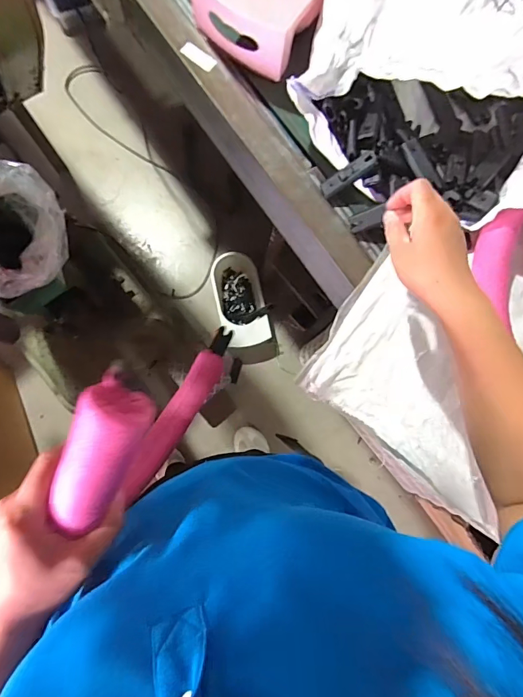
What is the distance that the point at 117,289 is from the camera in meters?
1.243

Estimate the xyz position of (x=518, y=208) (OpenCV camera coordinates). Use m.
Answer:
(0.320, -0.174, 0.521)

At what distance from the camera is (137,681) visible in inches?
7.67

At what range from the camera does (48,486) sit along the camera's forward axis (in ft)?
0.946

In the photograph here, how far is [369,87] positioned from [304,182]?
0.555 feet

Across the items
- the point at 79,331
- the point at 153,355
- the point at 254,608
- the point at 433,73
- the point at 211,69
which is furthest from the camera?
the point at 153,355

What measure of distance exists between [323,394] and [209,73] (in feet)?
1.562

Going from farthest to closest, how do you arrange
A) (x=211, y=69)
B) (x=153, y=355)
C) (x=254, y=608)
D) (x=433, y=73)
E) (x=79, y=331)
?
(x=153, y=355)
(x=79, y=331)
(x=211, y=69)
(x=433, y=73)
(x=254, y=608)

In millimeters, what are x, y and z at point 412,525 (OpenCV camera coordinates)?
(483, 568, 1341)

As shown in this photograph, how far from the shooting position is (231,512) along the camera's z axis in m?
0.283

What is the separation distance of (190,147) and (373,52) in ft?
3.205

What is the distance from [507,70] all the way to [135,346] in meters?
1.114

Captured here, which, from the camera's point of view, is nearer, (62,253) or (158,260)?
(62,253)

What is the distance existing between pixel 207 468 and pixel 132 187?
1.245 metres

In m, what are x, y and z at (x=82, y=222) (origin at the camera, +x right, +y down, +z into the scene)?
(-0.590, -0.417, 1.377)

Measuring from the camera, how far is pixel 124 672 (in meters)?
0.200

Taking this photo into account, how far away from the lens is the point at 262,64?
0.571 m

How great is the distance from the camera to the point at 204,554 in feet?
0.835

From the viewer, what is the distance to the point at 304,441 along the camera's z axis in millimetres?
1345

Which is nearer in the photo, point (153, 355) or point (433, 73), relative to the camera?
point (433, 73)

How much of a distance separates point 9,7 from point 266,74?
1.029 feet

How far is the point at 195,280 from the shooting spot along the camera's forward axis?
1.348 metres
